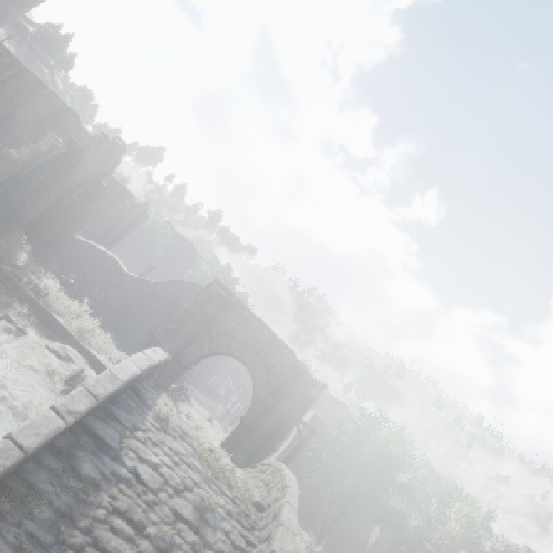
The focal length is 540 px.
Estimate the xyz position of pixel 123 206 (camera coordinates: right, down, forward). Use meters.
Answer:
(-11.04, -5.39, 42.99)

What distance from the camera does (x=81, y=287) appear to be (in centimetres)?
3346

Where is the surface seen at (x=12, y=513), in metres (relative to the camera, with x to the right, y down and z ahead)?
(-2.96, 2.73, 7.12)

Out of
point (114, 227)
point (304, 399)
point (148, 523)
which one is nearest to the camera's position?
point (148, 523)

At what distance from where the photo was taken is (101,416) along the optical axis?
9.34m

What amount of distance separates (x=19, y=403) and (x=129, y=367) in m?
8.77

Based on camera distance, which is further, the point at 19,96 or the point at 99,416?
the point at 19,96

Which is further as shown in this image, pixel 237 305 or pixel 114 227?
pixel 114 227

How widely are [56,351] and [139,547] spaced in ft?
54.8

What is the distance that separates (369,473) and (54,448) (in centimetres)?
2833

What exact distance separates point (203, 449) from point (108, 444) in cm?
268

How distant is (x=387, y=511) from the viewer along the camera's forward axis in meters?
31.9

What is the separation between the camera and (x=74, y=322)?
2667 centimetres

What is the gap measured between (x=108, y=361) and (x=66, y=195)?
11.2 m

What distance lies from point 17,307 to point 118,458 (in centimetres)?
1720

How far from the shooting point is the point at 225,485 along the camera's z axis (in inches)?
417

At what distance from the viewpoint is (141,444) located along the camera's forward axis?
9494 millimetres

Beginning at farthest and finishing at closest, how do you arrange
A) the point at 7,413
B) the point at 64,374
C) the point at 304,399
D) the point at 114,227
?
the point at 114,227, the point at 304,399, the point at 64,374, the point at 7,413

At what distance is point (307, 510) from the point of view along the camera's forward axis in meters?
41.5

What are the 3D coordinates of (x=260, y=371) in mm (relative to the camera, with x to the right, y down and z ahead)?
(-502, 4363, 25984)

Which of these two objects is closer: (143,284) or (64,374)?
(64,374)

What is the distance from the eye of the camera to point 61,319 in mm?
26879

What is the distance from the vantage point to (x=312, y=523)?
41.1 m
